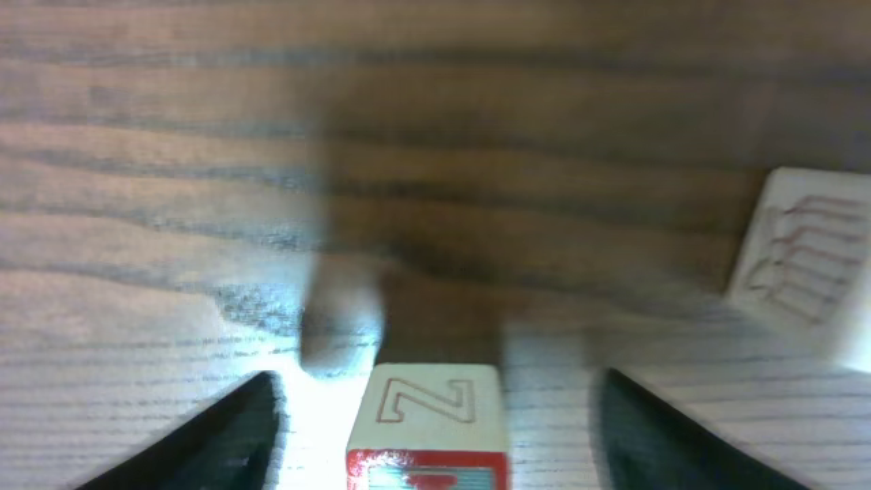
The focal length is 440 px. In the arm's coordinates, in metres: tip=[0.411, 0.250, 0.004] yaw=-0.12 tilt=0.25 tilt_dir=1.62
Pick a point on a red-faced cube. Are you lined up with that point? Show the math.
Red-faced cube: pixel (428, 444)
Spot straight below the gripper: (430, 405)
Gap right in the picture ~ 0.001 m
Gap up in the picture ~ 0.002 m
Picture right, in the arm's axes = (cos(yaw), sin(yaw)) = (cos(-0.12), sin(-0.12)) = (0.993, -0.120)
Picture up, in the arm's axes = (-sin(yaw), cos(yaw)) = (0.120, 0.993)
Move = gap right * picture right + gap up * picture up = 0.001 * (0.993, -0.120) + 0.002 * (0.120, 0.993) = (0.001, 0.002) m
Goal = tip + move = (0.411, 0.250) + (0.001, 0.002) = (0.412, 0.252) m
Length of the move = sqrt(0.001**2 + 0.002**2) = 0.002 m
Lined up (within 0.02 m)? 0.002 < 0.02, so yes
